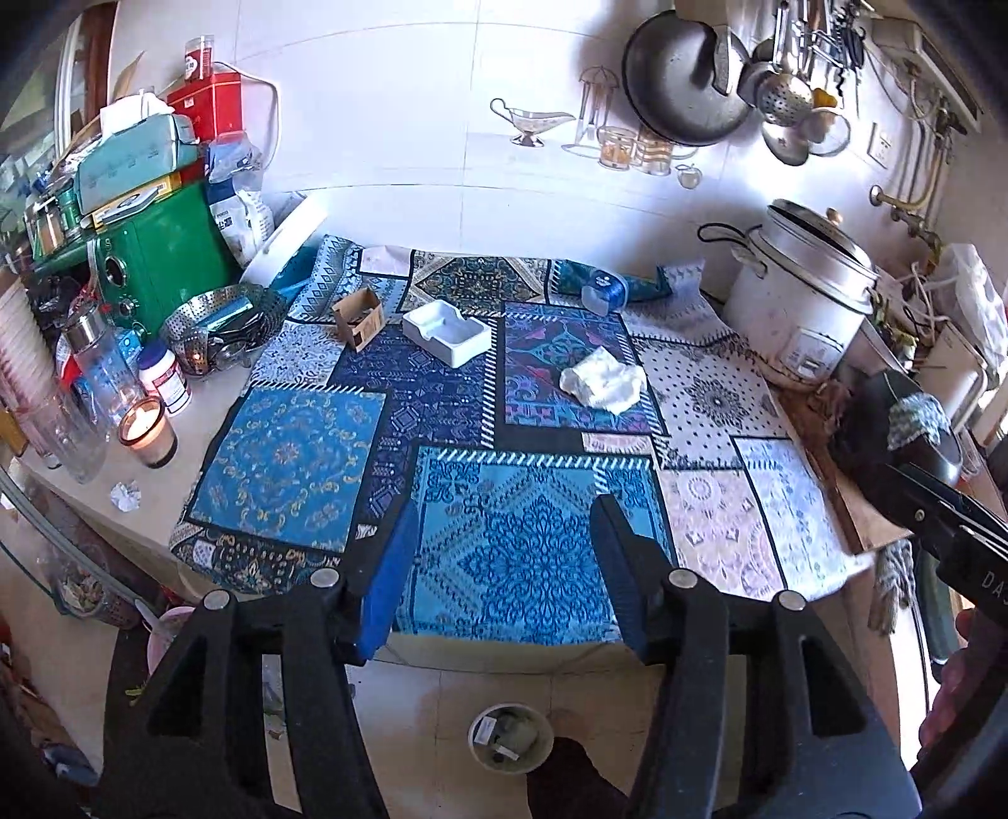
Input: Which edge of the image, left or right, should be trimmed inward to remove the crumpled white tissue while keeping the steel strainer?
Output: Right
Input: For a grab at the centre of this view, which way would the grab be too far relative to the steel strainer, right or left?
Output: Right
